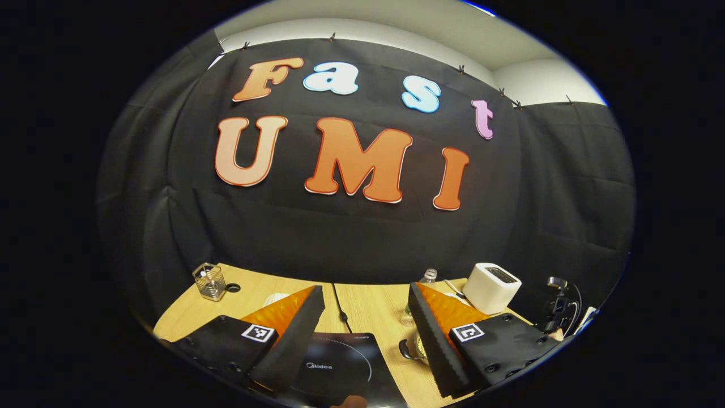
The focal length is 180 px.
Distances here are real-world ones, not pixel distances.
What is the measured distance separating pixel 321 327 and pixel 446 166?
77.3 centimetres

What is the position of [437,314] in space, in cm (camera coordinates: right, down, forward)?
(4.9, 8.0, 9.1)

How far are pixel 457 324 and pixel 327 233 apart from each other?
0.59 meters

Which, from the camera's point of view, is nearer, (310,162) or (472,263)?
(310,162)

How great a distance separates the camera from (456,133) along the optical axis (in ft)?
2.23

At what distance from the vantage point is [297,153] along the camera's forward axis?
0.58 meters

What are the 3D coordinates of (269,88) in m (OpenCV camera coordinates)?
(-0.391, -0.560, 0.533)

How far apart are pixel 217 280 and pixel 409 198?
0.74m

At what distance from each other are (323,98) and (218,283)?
821 mm

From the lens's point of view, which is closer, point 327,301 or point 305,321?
point 305,321

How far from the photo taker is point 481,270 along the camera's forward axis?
1.667ft

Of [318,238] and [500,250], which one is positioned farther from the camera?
[500,250]

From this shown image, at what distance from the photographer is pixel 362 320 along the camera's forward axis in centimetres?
42.6

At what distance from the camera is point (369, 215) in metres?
0.65

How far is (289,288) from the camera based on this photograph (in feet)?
1.74

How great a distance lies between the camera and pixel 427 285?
0.39 m

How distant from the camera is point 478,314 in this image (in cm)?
7.8
